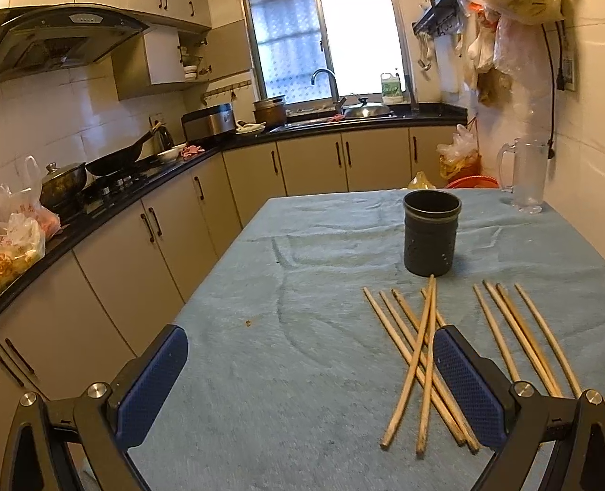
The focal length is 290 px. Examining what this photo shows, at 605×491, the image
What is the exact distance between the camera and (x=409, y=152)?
1440 mm

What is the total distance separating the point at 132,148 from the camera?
3.647 feet

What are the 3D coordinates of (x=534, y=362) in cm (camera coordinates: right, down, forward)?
(23.9, 12.3, 20.9)

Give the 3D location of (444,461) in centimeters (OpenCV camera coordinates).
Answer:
(11.2, 17.5, 16.4)

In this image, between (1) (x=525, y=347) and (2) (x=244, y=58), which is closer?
(1) (x=525, y=347)

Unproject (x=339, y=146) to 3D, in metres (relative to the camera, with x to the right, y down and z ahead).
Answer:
(0.198, -0.538, 1.510)

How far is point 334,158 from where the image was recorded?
1548 millimetres

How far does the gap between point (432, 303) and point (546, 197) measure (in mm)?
699

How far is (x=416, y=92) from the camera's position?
1.695m

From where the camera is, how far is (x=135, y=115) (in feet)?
5.029

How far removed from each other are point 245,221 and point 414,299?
5.353 ft

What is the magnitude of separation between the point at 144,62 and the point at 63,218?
3.292 feet

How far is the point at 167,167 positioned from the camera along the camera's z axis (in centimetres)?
127.4

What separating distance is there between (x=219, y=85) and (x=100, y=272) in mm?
1733

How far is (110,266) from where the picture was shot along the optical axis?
860mm

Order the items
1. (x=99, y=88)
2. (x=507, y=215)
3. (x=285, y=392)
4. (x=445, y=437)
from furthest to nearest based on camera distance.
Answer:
1. (x=99, y=88)
2. (x=507, y=215)
3. (x=285, y=392)
4. (x=445, y=437)

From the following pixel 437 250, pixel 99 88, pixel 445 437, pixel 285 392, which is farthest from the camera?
pixel 99 88

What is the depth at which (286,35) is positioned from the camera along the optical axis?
179.2 cm

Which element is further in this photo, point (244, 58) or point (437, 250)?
point (244, 58)

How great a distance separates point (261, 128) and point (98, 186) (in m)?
1.010

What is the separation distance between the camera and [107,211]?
0.854 m

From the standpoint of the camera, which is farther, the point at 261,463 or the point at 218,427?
the point at 218,427

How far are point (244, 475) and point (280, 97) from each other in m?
1.987
